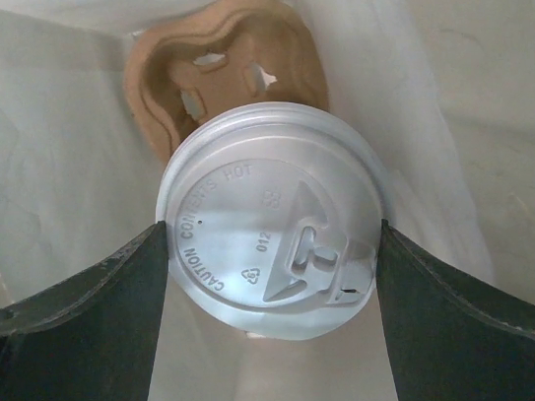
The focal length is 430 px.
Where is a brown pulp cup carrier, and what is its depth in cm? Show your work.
Pixel: (229, 57)
Opposite edges: (127, 101), (312, 42)
Apparent size = sqrt((312 - 127)^2 + (101 - 42)^2) = 194 px
Actual size ≈ 11.2 cm
Depth = focal length * actual size / apparent size = 430 * 11.2 / 194 = 24.8 cm
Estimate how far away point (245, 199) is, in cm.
14.1
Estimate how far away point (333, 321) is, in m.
0.155
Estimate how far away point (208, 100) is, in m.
0.247
